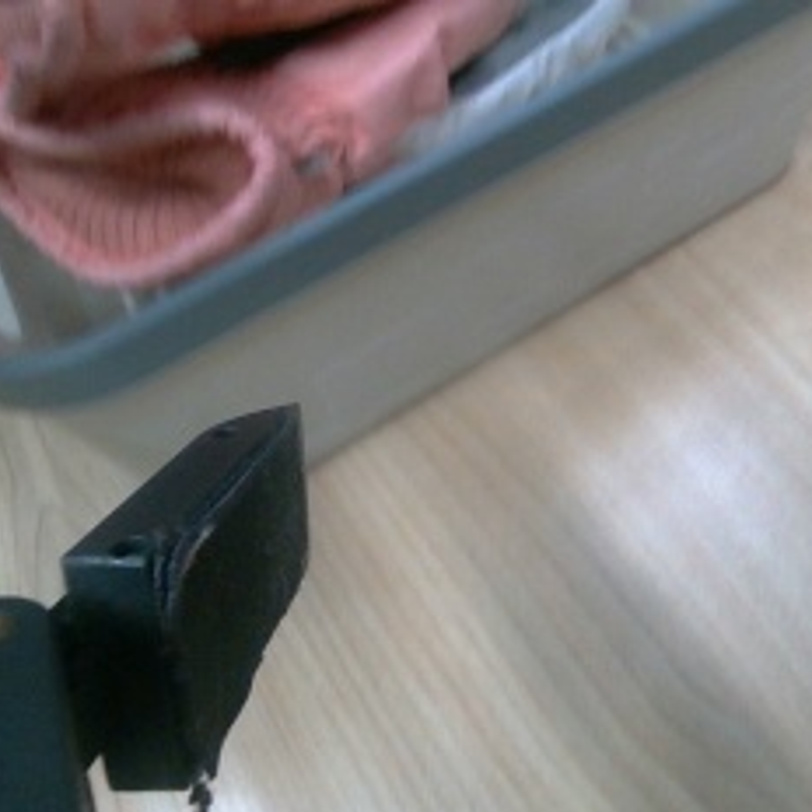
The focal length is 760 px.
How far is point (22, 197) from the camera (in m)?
0.206
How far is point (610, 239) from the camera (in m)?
0.229
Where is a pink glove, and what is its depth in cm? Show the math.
Location: (176, 166)
Edges: (6, 212), (447, 100)
Apparent size = √((447 − 6)² + (212 − 100)²) = 455 px
Actual size ≈ 12.7 cm
Distance from the camera = focal length × actual size / apparent size = 760 × 12.7 / 455 = 21.2 cm
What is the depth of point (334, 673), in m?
0.200
